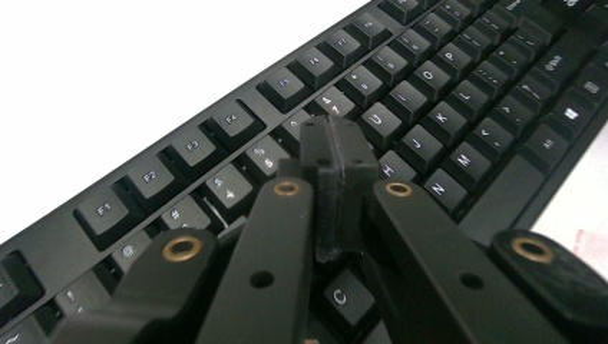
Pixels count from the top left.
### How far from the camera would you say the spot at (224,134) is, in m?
About 0.125 m.

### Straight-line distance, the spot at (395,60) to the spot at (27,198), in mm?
Roughly 173 mm.

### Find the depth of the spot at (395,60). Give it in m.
It's roughly 0.150 m from the lens.

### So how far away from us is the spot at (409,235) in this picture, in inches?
I'd estimate 2.5 in.

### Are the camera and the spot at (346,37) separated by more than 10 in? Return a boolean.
False

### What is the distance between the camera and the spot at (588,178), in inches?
Its depth is about 6.0 in.

